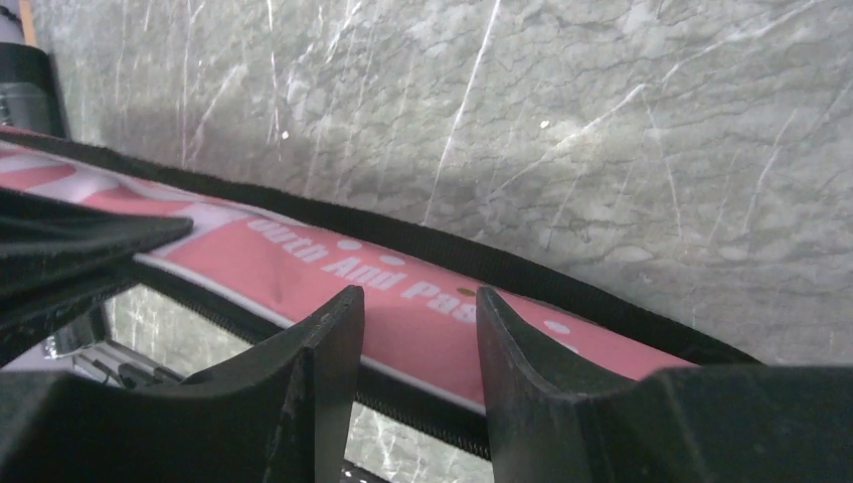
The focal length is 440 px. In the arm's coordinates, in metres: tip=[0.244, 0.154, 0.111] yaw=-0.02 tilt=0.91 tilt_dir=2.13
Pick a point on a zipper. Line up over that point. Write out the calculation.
Zipper: pixel (380, 389)
Going straight down, the gripper lands at: (463, 277)
Error right in the picture ≈ -0.001 m
Error up in the picture ≈ -0.028 m
Picture right, in the arm's axes = (cos(yaw), sin(yaw)) = (cos(-0.02), sin(-0.02)) = (1.000, -0.020)
Picture up, in the arm's axes = (-sin(yaw), cos(yaw)) = (0.020, 1.000)
Move = error right · picture right + error up · picture up = -0.001 · (1.000, -0.020) + (-0.028) · (0.020, 1.000) = (-0.002, -0.028) m
New position = tip + move = (0.244, 0.154) + (-0.002, -0.028) = (0.242, 0.126) m
Distance to move = √((-0.002)² + (-0.028)²) = 0.028 m
Lined up to begin with (within 0.02 m)? 0.028 ≥ 0.02, so no
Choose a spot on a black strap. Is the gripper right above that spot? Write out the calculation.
Black strap: pixel (507, 272)
Going straight down, the gripper lands at: (463, 277)
Error right in the picture ≈ -0.015 m, ignoring height (the point only appears right of the landing spot because of the viewpoint)
Error up in the picture ≈ -0.012 m
Picture right, in the arm's axes = (cos(yaw), sin(yaw)) = (cos(-0.02), sin(-0.02)) = (1.000, -0.020)
Picture up, in the arm's axes = (-sin(yaw), cos(yaw)) = (0.020, 1.000)
Move = error right · picture right + error up · picture up = -0.015 · (1.000, -0.020) + (-0.012) · (0.020, 1.000) = (-0.015, -0.012) m
New position = tip + move = (0.244, 0.154) + (-0.015, -0.012) = (0.229, 0.142) m
Distance to move = √((-0.015)² + (-0.012)²) = 0.019 m
Lined up (within 0.02 m)? 0.019 < 0.02, so yes
